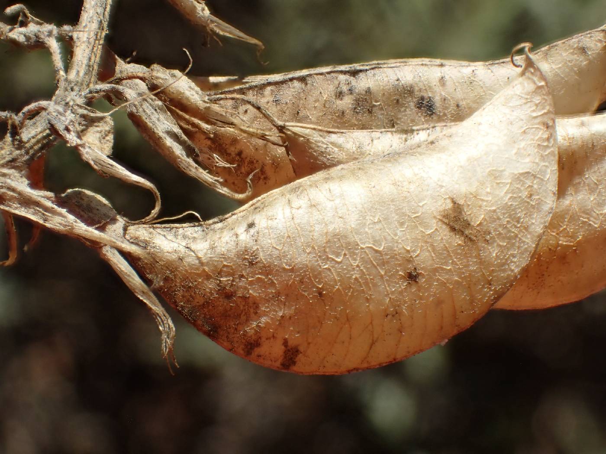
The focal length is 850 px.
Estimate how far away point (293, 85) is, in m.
0.05
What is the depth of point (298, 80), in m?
0.05
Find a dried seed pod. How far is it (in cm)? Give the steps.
Location: (369, 244)
Edge pixels: (188, 317), (554, 172)
Apparent span = √((554 - 188)² + (317 - 172)²) = 394 px
Real span ≈ 1.8 cm
Distance from the camera = focal length × real span / apparent span = 850 × 1.8 / 394 = 3.9 cm
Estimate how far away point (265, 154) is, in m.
0.05
